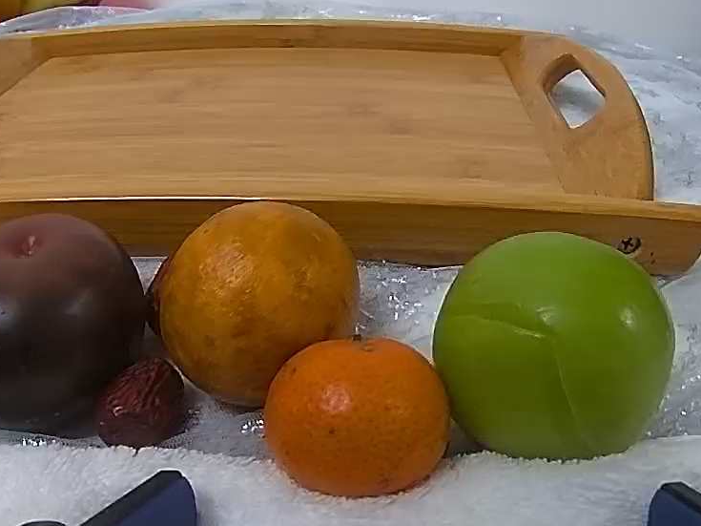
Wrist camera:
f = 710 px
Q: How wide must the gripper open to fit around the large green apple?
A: 5.6 cm
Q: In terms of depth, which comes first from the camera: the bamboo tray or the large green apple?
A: the large green apple
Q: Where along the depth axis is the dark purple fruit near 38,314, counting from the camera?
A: 15.8 cm
